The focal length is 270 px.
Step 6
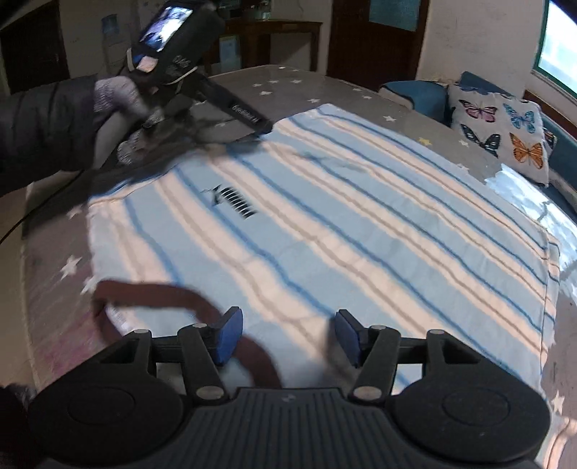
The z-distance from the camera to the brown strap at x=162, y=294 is 6.6 in.
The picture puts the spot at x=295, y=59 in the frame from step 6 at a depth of 86.5 in.
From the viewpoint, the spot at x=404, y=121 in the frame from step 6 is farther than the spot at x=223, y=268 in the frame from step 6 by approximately 8.2 in.
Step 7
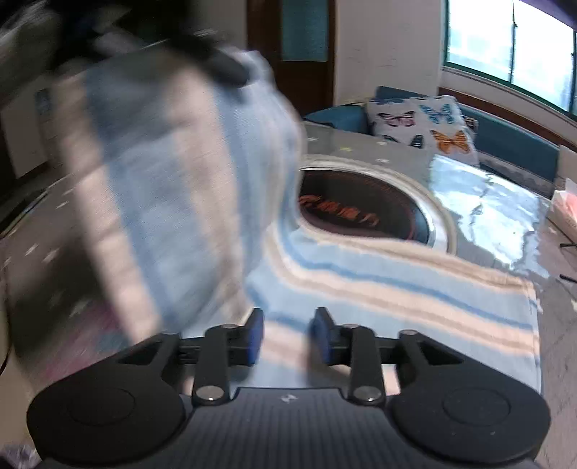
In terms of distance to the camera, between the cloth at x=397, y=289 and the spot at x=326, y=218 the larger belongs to the spot at x=326, y=218.
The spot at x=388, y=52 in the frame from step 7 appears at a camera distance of 55.7 in.
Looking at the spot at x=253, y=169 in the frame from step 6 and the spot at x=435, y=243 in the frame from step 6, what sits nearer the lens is the spot at x=435, y=243 in the frame from step 6.
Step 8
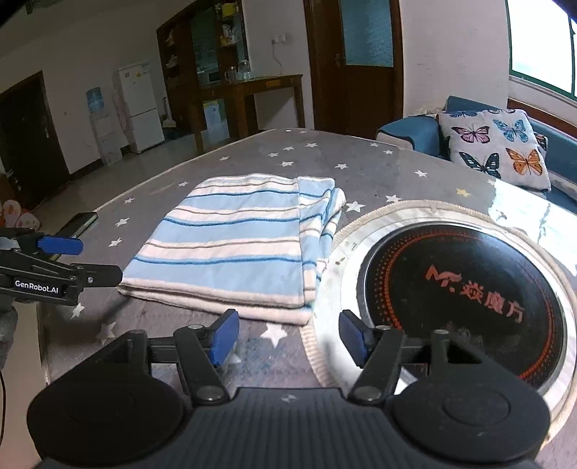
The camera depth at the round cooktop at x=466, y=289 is 8.5 in.
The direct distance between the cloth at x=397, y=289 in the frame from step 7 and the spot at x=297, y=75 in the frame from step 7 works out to 96.0 in.
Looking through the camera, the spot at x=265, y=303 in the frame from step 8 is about 8.0 in away.
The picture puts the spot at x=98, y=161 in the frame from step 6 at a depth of 7.6 in.
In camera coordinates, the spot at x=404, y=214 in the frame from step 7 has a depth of 11.5 in.
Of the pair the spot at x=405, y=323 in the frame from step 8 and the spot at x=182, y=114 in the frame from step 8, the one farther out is the spot at x=182, y=114 in the frame from step 8.
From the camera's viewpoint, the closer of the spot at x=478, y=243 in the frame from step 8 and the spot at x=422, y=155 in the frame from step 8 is the spot at x=478, y=243 in the frame from step 8.
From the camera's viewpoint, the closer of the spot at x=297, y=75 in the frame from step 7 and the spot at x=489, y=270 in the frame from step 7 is the spot at x=489, y=270 in the frame from step 7.
